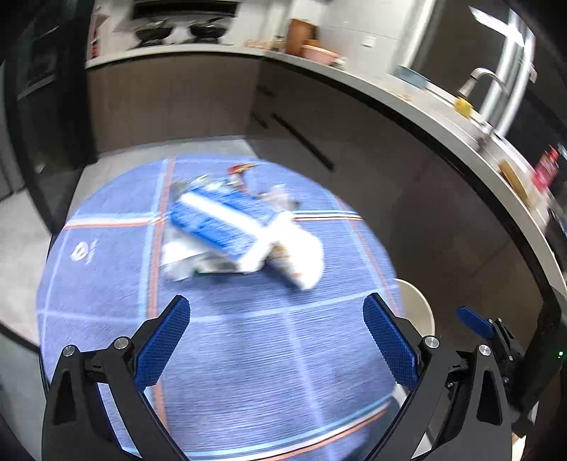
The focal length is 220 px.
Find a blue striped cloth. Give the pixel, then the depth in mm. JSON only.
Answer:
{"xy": [248, 355], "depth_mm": 205}

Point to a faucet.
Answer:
(468, 88)

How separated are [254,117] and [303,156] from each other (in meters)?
0.711

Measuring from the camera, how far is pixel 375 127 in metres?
0.632

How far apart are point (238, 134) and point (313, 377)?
177.8 cm

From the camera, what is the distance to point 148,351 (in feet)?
0.207

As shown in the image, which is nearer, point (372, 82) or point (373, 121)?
point (373, 121)

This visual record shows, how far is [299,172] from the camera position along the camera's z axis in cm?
110.7

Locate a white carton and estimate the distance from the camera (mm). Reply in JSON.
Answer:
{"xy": [301, 255], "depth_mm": 255}

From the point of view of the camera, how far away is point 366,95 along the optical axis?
2.017 feet

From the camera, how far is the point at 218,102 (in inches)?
52.29

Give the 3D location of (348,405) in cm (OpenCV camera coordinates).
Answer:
(7.9, 18.8, 18.2)

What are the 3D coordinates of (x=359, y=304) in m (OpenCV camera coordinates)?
(0.112, 0.092, 0.276)

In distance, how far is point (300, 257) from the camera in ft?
0.831

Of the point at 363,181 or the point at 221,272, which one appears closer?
the point at 221,272

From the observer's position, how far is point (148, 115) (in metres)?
1.148

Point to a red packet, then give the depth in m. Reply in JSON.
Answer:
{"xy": [241, 169], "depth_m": 0.336}

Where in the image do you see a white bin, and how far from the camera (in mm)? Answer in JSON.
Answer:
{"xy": [418, 312], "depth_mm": 431}

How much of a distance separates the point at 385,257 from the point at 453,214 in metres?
0.340

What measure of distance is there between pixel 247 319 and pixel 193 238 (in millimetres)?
107

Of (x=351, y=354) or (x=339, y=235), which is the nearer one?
(x=351, y=354)

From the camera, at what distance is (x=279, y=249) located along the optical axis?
23.8cm
